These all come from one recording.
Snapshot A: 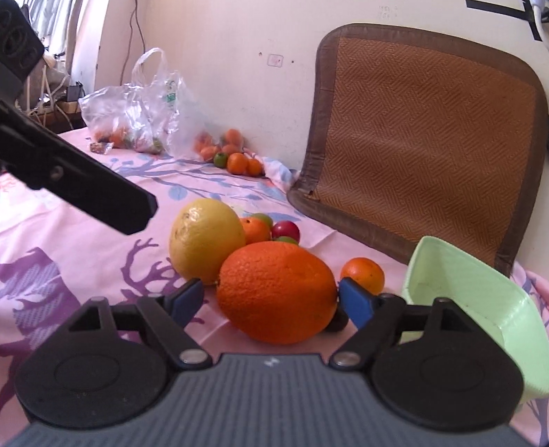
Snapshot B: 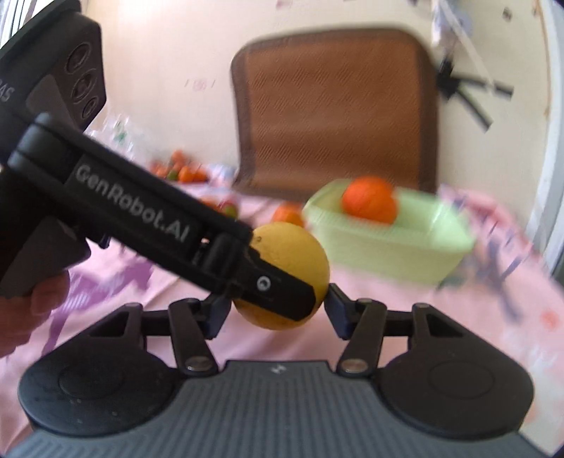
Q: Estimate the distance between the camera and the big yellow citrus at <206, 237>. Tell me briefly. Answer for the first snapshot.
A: Its depth is about 16 cm.
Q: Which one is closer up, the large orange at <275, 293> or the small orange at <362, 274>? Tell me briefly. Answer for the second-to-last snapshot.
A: The large orange.
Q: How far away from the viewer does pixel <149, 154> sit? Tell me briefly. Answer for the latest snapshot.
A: Roughly 56 cm.
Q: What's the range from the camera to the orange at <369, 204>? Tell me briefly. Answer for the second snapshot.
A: The depth is 29 cm.
